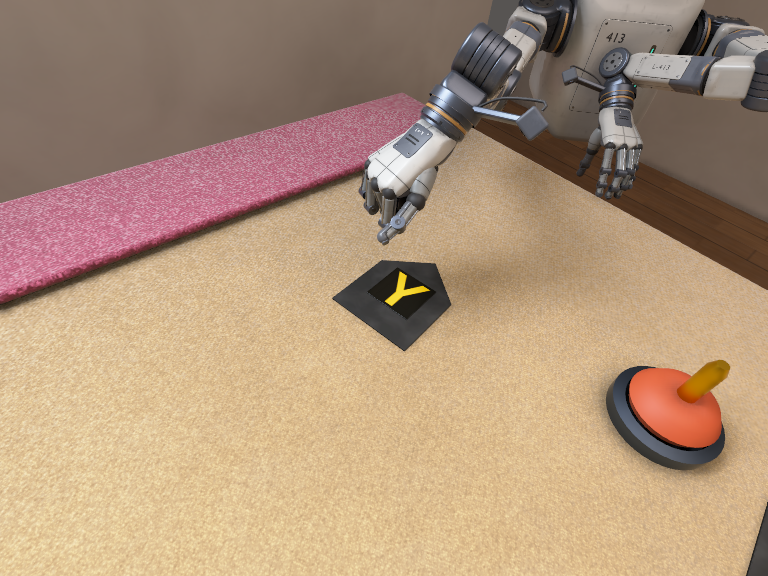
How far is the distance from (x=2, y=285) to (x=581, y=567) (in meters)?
0.74

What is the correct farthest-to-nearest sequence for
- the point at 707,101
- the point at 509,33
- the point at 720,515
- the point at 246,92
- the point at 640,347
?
the point at 707,101, the point at 246,92, the point at 509,33, the point at 640,347, the point at 720,515

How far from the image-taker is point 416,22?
1.70 m

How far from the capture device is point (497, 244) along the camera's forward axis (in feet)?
2.26

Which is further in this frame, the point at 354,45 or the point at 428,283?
the point at 354,45

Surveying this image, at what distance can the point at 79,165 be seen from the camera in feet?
4.07

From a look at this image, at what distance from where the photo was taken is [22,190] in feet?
3.90

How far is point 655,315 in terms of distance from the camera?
1.982 feet

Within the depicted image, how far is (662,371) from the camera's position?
475 mm

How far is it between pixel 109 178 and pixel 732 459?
964 millimetres

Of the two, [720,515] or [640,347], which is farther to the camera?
[640,347]

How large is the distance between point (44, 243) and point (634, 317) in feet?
2.79

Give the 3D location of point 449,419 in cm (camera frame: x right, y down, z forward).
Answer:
(7.4, 14.9, 47.3)

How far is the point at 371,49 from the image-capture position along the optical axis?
1.64 metres

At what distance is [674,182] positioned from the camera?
89.53 inches

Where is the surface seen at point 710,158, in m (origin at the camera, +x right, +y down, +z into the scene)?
(1.678, -0.665, 2.137)

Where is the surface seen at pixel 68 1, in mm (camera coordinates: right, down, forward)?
(-770, -700, 1016)

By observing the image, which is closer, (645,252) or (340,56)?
(645,252)

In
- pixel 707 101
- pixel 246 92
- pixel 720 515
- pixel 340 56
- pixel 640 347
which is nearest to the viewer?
pixel 720 515

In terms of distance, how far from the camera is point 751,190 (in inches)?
81.25

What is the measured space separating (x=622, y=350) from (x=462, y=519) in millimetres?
320

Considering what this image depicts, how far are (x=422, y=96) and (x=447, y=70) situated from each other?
17.3cm

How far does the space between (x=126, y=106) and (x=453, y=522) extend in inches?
54.92
